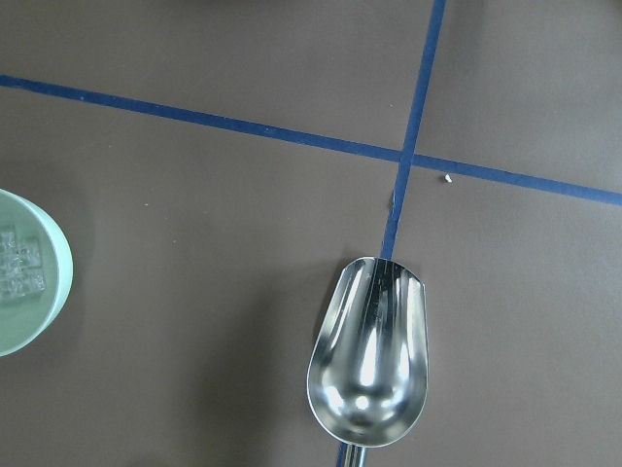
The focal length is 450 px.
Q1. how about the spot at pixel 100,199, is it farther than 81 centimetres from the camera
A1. No

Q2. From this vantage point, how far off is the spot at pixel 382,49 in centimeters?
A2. 38.2 centimetres

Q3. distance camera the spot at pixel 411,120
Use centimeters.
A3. 38.4 centimetres

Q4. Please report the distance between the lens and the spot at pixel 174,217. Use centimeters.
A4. 39.4 centimetres

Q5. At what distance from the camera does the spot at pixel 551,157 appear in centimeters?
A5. 38.3 centimetres

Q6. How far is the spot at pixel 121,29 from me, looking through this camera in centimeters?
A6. 38.8 centimetres

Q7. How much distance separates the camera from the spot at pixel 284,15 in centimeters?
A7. 38.3 centimetres

